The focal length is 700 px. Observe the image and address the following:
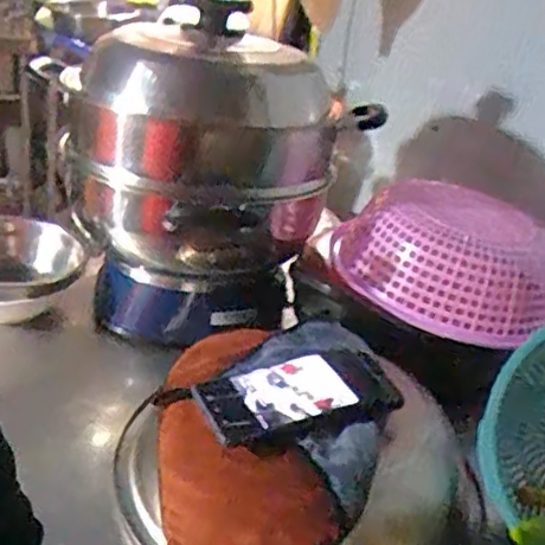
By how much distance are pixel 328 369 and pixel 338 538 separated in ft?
0.55

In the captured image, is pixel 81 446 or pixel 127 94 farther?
pixel 81 446

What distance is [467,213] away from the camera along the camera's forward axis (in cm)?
84.6

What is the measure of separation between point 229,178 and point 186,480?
1.130ft

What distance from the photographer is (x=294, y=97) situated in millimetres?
877

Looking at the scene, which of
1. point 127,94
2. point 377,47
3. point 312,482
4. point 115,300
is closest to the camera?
point 312,482

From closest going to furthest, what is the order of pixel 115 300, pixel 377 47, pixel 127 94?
pixel 127 94
pixel 115 300
pixel 377 47

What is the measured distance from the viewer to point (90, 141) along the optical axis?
0.84 m

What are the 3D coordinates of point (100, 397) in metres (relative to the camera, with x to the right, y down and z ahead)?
(-0.232, 0.168, 0.938)

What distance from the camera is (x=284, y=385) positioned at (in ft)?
2.11

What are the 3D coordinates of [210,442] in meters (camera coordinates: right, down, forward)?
(-0.054, 0.147, 0.607)

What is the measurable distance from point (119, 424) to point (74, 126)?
395 millimetres

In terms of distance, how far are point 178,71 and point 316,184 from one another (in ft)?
0.71

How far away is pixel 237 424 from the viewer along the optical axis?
606 mm

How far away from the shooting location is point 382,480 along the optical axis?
1.961ft

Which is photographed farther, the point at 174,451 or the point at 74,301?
the point at 74,301

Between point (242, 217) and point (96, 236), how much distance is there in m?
0.21

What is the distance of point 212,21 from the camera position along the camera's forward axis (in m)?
0.85

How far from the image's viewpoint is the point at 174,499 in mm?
612

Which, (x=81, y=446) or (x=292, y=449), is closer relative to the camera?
(x=292, y=449)

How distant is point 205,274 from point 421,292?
262 mm

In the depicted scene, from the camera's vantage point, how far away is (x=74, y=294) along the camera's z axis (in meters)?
0.94

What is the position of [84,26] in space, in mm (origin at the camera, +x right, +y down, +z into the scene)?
(-678, -888, 2481)
